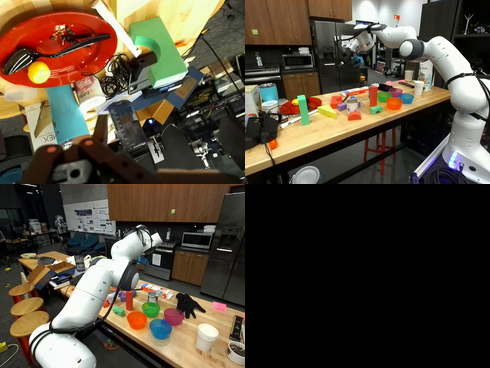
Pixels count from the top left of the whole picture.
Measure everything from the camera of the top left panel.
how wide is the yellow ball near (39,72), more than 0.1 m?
no
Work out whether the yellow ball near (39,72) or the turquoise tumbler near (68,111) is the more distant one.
turquoise tumbler
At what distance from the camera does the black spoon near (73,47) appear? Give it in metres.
0.416
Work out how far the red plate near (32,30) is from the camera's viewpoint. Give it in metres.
0.360
